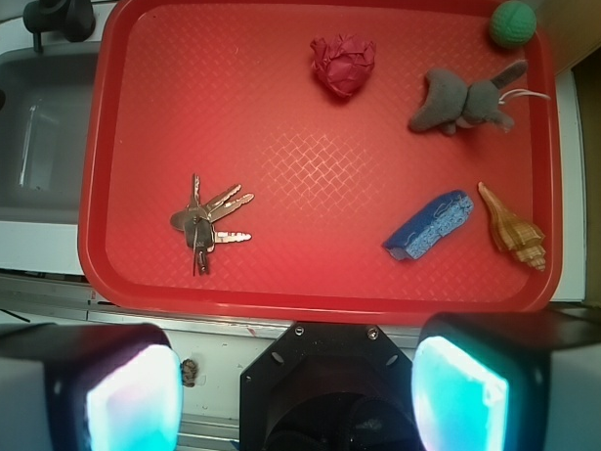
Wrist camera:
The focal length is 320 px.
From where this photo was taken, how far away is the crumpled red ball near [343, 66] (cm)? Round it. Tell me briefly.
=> Its depth is about 29 centimeters.
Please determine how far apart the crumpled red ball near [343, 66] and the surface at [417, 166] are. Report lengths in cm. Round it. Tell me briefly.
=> Somewhere around 12 centimeters.
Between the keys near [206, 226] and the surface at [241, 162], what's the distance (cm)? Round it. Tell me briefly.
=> Around 7 centimeters, point to point.
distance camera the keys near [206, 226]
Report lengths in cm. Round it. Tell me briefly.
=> Estimated at 30 centimeters.
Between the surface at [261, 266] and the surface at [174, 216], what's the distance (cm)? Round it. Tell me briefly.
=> The distance is about 10 centimeters.
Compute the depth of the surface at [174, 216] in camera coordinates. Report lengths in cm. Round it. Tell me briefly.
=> About 30 centimeters from the camera.
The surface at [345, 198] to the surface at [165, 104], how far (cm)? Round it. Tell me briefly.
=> Roughly 20 centimeters.
